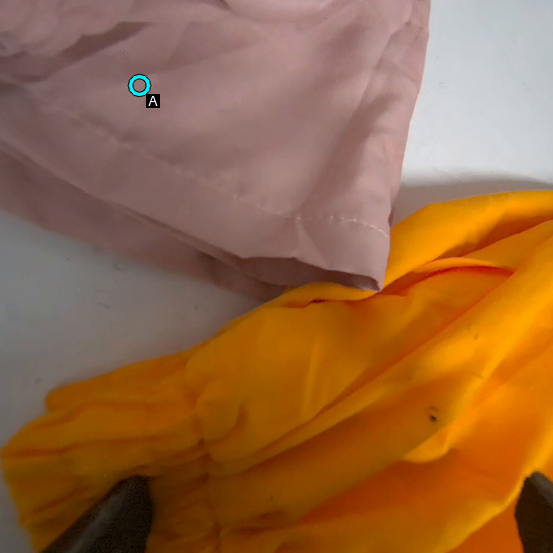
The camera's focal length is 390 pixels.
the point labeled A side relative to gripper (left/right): left
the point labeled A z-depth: 4.5 inches
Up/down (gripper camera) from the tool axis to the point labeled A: up
